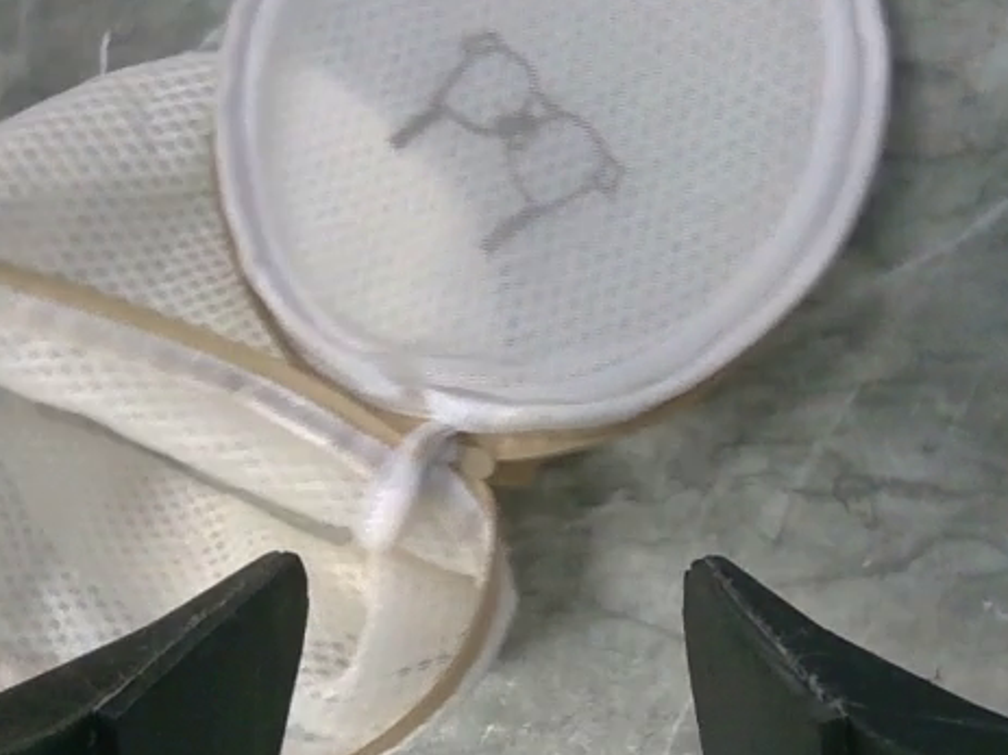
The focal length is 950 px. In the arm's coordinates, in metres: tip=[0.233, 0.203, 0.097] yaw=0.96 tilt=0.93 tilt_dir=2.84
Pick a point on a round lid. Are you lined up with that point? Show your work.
Round lid: pixel (556, 122)
Going straight down, the gripper lands at: (642, 531)
Gap right in the image ≈ -0.020 m
Gap up in the image ≈ 0.101 m
Image right, in the arm's axes = (cos(yaw), sin(yaw)) = (cos(0.96), sin(0.96)) = (0.574, 0.819)
Image up, in the arm's axes = (-sin(yaw), cos(yaw)) = (-0.819, 0.574)
Move = gap right × image right + gap up × image up = -0.020 × (0.574, 0.819) + 0.101 × (-0.819, 0.574) = (-0.094, 0.042) m
Goal = tip + move = (0.233, 0.203) + (-0.094, 0.042) = (0.139, 0.245) m
Distance to move = √((-0.094)² + 0.042²) = 0.103 m
Lined up (within 0.02 m)? 0.103 ≥ 0.02, so no
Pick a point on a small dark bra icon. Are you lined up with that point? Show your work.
Small dark bra icon: pixel (490, 98)
Going straight down, the gripper lands at: (642, 531)
Gap right in the image ≈ -0.037 m
Gap up in the image ≈ 0.109 m
Image right, in the arm's axes = (cos(yaw), sin(yaw)) = (cos(0.96), sin(0.96)) = (0.574, 0.819)
Image up, in the arm's axes = (-sin(yaw), cos(yaw)) = (-0.819, 0.574)
Move = gap right × image right + gap up × image up = -0.037 × (0.574, 0.819) + 0.109 × (-0.819, 0.574) = (-0.111, 0.032) m
Goal = tip + move = (0.233, 0.203) + (-0.111, 0.032) = (0.122, 0.235) m
Distance to move = √((-0.111)² + 0.032²) = 0.116 m
Lined up (within 0.02 m)? 0.116 ≥ 0.02, so no
